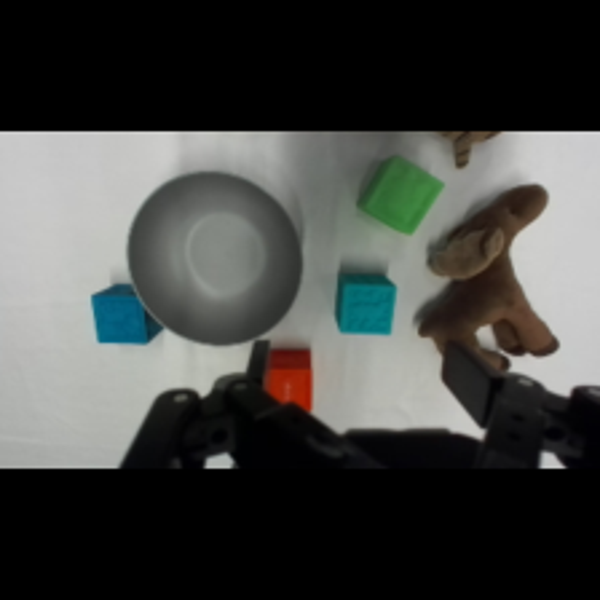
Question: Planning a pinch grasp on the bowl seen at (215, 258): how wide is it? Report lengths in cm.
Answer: 17.4

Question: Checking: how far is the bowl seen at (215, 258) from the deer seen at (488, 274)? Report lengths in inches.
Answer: 11.9

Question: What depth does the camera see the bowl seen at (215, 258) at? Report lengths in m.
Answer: 0.383

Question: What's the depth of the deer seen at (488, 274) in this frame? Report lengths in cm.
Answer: 33.8

